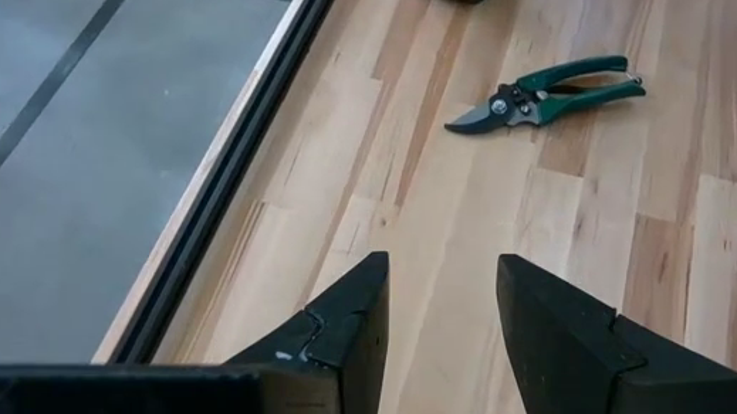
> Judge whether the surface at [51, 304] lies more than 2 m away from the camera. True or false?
False
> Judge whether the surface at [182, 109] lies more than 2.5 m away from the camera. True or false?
False
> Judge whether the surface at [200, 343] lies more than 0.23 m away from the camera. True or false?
True
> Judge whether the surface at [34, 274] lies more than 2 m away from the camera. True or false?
False
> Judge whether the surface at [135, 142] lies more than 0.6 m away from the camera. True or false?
True
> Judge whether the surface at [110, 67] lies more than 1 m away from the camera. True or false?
True
